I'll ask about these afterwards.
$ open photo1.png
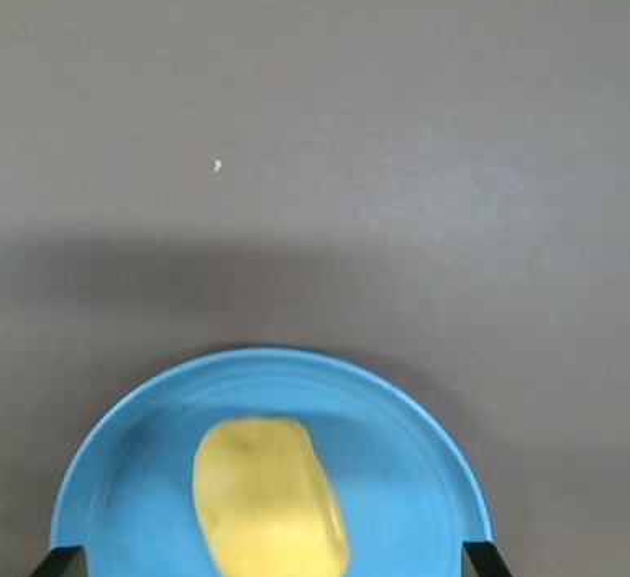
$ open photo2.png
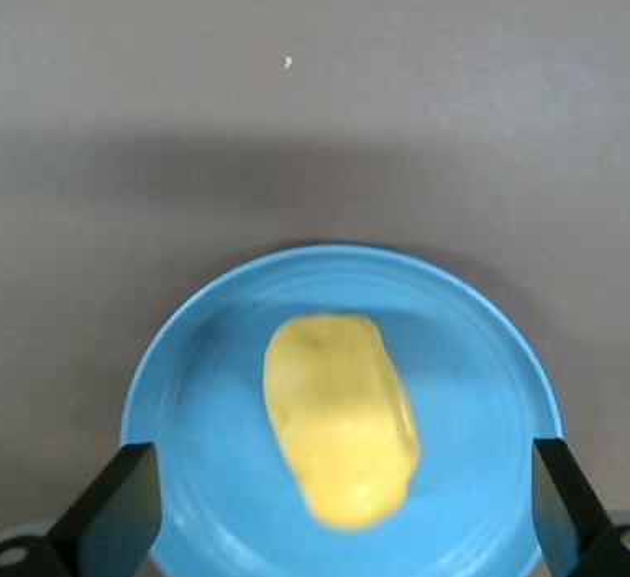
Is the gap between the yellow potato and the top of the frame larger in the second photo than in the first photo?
no
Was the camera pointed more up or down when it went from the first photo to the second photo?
down
